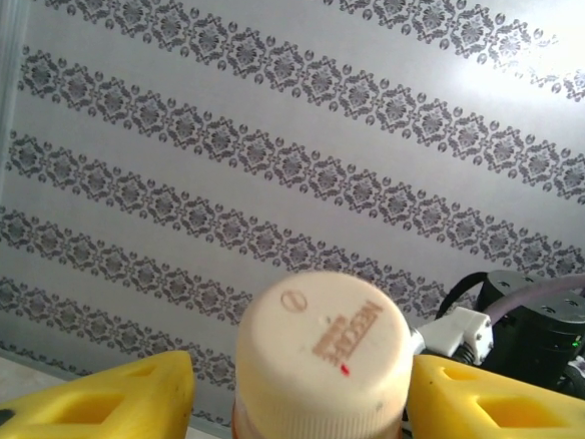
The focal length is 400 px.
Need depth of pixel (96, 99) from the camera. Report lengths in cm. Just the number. 62
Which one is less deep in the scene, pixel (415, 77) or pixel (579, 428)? pixel (579, 428)
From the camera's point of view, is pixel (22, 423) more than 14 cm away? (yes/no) No.
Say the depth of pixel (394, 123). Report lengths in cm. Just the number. 60
